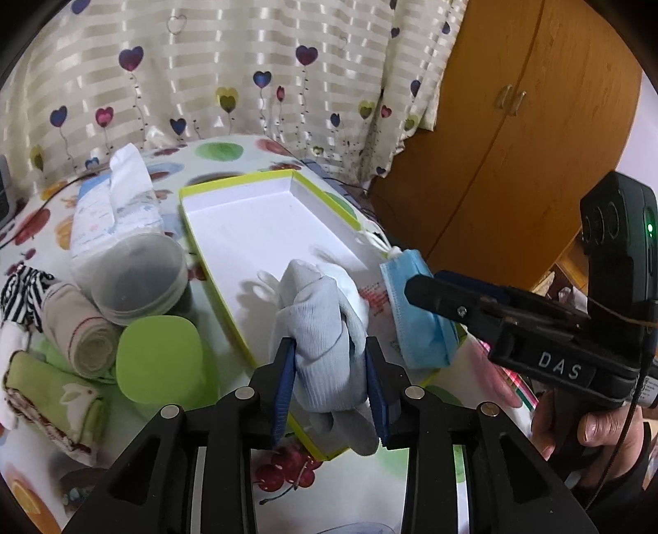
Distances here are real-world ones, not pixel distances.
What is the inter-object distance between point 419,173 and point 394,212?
0.705ft

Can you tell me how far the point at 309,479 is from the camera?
0.122 meters

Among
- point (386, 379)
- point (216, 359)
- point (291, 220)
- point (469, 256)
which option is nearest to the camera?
point (386, 379)

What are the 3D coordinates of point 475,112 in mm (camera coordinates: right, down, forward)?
(496, -563, 609)

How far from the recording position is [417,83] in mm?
613

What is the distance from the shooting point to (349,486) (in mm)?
123

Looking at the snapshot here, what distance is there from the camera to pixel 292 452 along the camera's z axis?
132 mm

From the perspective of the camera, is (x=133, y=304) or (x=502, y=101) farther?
(x=502, y=101)

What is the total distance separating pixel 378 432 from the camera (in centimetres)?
7.2

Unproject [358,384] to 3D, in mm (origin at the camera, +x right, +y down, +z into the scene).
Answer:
(12, 43, 97)

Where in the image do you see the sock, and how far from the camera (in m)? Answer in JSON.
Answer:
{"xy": [325, 328], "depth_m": 0.106}

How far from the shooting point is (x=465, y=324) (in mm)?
112

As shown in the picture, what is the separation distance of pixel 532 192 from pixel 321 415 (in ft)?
2.833

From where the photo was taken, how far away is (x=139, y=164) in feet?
0.508

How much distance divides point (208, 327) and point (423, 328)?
0.155 metres

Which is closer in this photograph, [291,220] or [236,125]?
[291,220]

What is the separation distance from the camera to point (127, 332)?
9.7 cm

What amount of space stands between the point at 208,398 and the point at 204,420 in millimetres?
43
